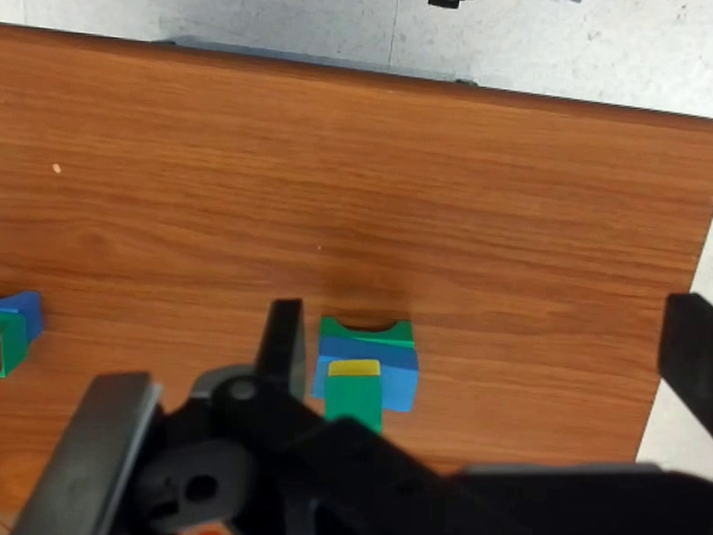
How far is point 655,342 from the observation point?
0.426m

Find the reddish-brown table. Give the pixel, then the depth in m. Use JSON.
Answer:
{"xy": [473, 184], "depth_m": 0.396}

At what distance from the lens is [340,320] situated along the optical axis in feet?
1.416

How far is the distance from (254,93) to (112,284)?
0.156 metres

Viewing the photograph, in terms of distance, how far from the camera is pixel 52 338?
44.6 centimetres

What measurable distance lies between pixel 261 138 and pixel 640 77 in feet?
2.930

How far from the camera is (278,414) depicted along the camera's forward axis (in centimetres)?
10.8

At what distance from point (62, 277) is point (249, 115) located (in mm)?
163

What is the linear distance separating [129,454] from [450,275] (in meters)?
0.333

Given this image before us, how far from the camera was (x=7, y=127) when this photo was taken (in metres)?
0.396

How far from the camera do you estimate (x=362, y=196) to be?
1.316 ft

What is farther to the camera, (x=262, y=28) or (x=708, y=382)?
(x=262, y=28)

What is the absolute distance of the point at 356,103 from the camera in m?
0.382

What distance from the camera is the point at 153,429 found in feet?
0.348

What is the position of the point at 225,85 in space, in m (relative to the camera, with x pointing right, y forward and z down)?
(-0.076, 0.382, -0.106)

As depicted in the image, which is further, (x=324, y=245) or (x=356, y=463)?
(x=324, y=245)

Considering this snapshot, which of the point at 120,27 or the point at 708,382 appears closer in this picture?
the point at 708,382

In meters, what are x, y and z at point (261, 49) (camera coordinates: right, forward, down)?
(-0.158, 1.091, -0.364)
